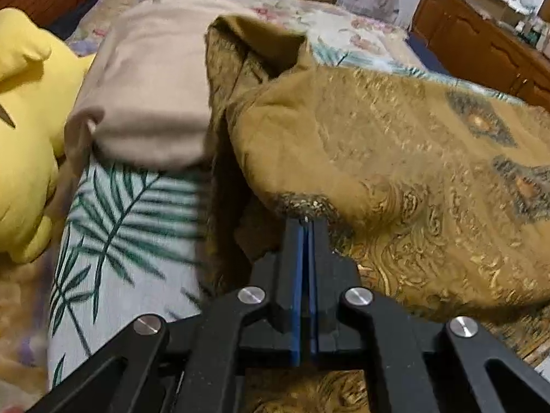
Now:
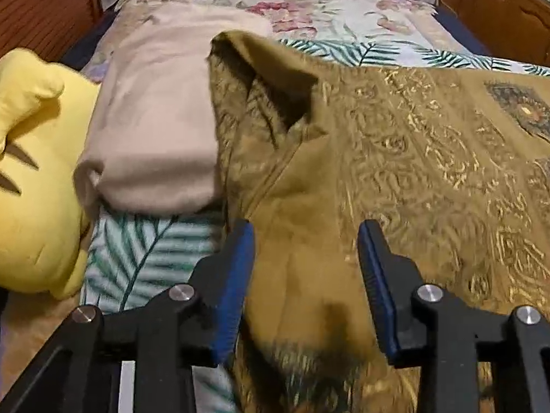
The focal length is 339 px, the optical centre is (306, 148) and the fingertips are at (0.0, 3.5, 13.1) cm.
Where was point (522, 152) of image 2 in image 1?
[469, 149]
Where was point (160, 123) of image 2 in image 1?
[157, 87]
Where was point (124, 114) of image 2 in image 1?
[121, 77]
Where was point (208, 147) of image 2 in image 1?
[201, 112]
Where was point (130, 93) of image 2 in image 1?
[128, 59]
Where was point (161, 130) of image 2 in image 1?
[158, 93]
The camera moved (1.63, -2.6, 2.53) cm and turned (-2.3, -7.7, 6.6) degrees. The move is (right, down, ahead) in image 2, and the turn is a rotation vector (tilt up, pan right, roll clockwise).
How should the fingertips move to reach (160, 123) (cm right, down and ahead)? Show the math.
Match in image 1: (157, 87)
Lens distortion: large, but it has little effect on this depth
With the camera's turn undone = (157, 87) rotated by (2.3, 7.7, -6.6) degrees = (201, 91)
Disparity in x = 201 - 160 = 41 px
Pixels from centre = 201 - 306 = -105 px
Depth = (focal length * move right - pixels from centre * move ahead) / disparity = (339 * 1.63 - (-105) * 2.53) / 41 = (552.57 - (-265.65)) / 41 = 818.22 / 41 = 20.0 cm
Right of the camera ≈ -9.3 cm
Down from the camera ≈ -1.6 cm
Offset = (right, down, depth) - fingertips = (-9.3, -1.6, 20.0) - (0.0, 3.5, 13.1) = (-9.3, -5.1, 6.9) cm
If I closed now, would that point be between the fingertips? no
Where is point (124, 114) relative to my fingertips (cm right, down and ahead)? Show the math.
Match in image 1: (121, 77)
Lens distortion: too large to triangulate
Estimated depth ≈ 21.8 cm
Right of the camera ≈ -13.2 cm
Down from the camera ≈ -2.4 cm
Offset = (right, down, depth) - fingertips = (-13.2, -2.4, 21.8) - (0.0, 3.5, 13.1) = (-13.2, -5.9, 8.7) cm
If I closed now, would that point be between the fingertips? no
